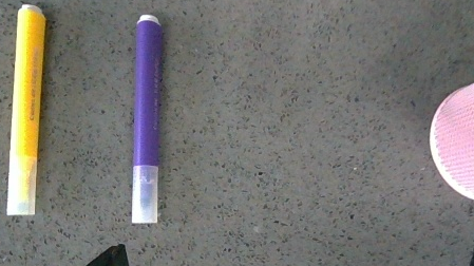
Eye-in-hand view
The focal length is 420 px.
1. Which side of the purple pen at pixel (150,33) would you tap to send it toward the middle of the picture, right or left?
left
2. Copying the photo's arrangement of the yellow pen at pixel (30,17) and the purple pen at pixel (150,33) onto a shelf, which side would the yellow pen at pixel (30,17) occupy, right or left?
left
